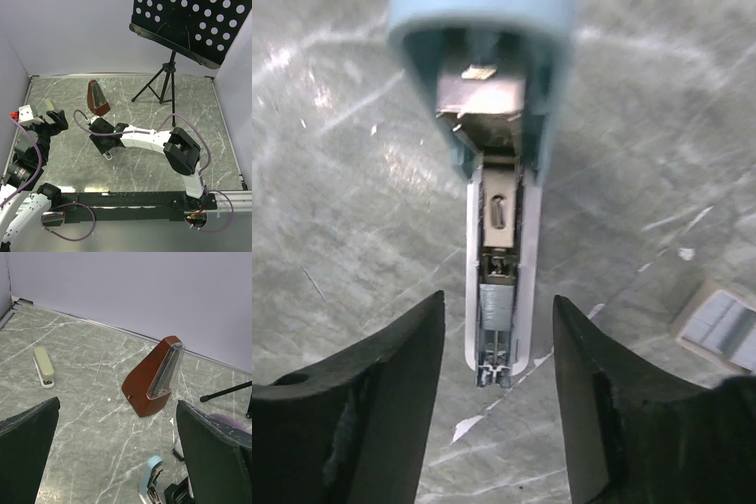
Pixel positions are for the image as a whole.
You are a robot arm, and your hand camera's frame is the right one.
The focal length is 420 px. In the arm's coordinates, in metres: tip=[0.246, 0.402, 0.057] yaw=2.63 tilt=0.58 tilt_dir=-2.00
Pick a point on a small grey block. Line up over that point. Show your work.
Small grey block: at (496, 309)
Going straight down, the gripper lands at: (499, 291)
Gap right in the image ≈ -0.001 m
Gap up in the image ≈ -0.008 m
Image right, in the arm's axes = (cos(yaw), sin(yaw)) = (cos(2.63), sin(2.63)) = (-0.872, 0.490)
Image up, in the arm's axes = (-sin(yaw), cos(yaw)) = (-0.490, -0.872)
Move = gap right · image right + gap up · image up = -0.001 · (-0.872, 0.490) + (-0.008) · (-0.490, -0.872) = (0.005, 0.006) m
Goal = tip + move = (0.246, 0.402) + (0.005, 0.006) = (0.251, 0.408) m
Length of the move = √(0.005² + 0.006²) = 0.008 m
Lined up to begin with (within 0.02 m)? 0.008 < 0.02, so yes
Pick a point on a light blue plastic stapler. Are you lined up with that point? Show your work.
Light blue plastic stapler: at (498, 202)
Going straight down, the gripper lands at: (499, 291)
Gap right in the image ≈ 0.001 m
Gap up in the image ≈ 0.037 m
Image right, in the arm's axes = (cos(yaw), sin(yaw)) = (cos(2.63), sin(2.63)) = (-0.872, 0.490)
Image up, in the arm's axes = (-sin(yaw), cos(yaw)) = (-0.490, -0.872)
Move = gap right · image right + gap up · image up = 0.001 · (-0.872, 0.490) + 0.037 · (-0.490, -0.872) = (-0.019, -0.032) m
Goal = tip + move = (0.246, 0.402) + (-0.019, -0.032) = (0.227, 0.370) m
Length of the move = √((-0.019)² + (-0.032)²) = 0.037 m
Lined up (within 0.02 m)? 0.037 ≥ 0.02, so no
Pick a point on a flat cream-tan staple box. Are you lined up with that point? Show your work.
Flat cream-tan staple box: at (746, 338)
Going straight down, the gripper lands at: (499, 291)
Gap right in the image ≈ 0.105 m
Gap up in the image ≈ -0.028 m
Image right, in the arm's axes = (cos(yaw), sin(yaw)) = (cos(2.63), sin(2.63)) = (-0.872, 0.490)
Image up, in the arm's axes = (-sin(yaw), cos(yaw)) = (-0.490, -0.872)
Move = gap right · image right + gap up · image up = 0.105 · (-0.872, 0.490) + (-0.028) · (-0.490, -0.872) = (-0.078, 0.076) m
Goal = tip + move = (0.246, 0.402) + (-0.078, 0.076) = (0.168, 0.478) m
Length of the move = √((-0.078)² + 0.076²) = 0.109 m
Lined up (within 0.02 m)? 0.109 ≥ 0.02, so no
